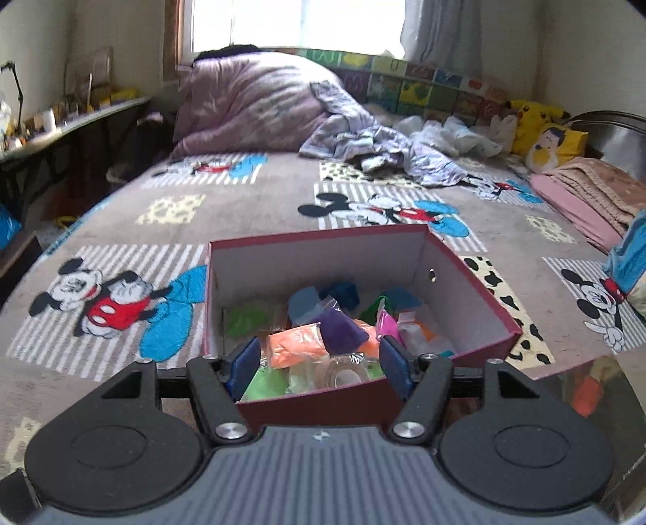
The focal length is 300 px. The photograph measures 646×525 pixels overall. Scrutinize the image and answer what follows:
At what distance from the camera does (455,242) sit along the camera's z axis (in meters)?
0.557

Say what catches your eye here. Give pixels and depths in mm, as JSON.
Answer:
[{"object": "orange bag", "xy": [297, 345], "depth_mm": 280}, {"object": "dark red box", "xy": [461, 303], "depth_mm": 323}]

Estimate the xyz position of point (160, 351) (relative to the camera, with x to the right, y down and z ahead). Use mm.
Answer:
(-187, 97, 310)

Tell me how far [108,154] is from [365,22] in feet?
5.352

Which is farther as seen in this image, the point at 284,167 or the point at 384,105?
the point at 384,105

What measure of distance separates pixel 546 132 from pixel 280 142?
4.350 ft

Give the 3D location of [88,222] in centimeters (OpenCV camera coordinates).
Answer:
(-54.8, -11.0, 55.3)

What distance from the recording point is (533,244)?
0.585 m

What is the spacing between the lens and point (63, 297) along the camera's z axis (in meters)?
0.353

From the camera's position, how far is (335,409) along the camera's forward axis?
19.7 centimetres

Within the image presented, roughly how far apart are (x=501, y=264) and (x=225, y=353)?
50.3 cm

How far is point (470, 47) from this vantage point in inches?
45.79

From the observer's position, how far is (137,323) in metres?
0.340

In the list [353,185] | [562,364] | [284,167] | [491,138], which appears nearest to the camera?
[562,364]

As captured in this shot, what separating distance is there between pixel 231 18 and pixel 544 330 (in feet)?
5.887

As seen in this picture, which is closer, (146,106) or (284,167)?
(284,167)

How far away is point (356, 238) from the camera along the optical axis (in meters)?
0.362

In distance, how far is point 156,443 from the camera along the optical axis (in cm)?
5.0
